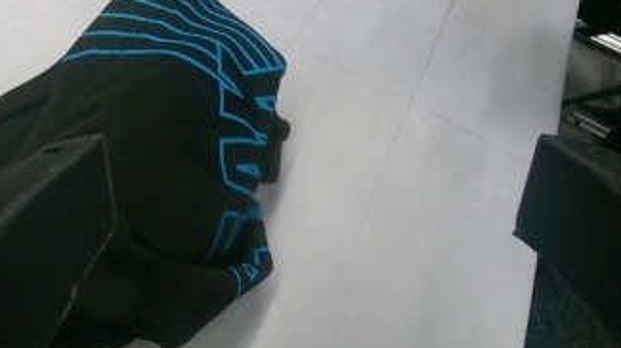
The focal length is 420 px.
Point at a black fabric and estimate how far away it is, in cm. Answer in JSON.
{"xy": [163, 81], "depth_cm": 16.0}
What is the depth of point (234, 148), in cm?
17.3
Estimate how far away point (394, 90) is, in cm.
29.0
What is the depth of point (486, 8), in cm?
34.9
